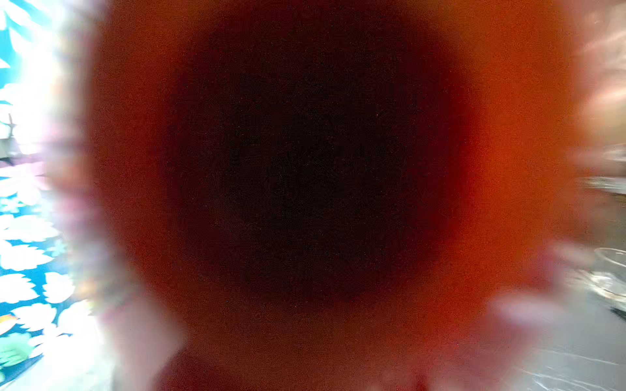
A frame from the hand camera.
Distance from camera to the point at (93, 19): does it exceed 4cm? Write 1 for yes and 0 for no.
=> 1
How far back from the lens is the point at (58, 151)?
=> Approx. 7.1cm.
Judge whether the point at (81, 82) lies more than 4cm away from the camera. Write 1 for yes and 0 for no.
=> 1
Need depth of the point at (61, 85) from the camera.
=> Approx. 6.9cm.
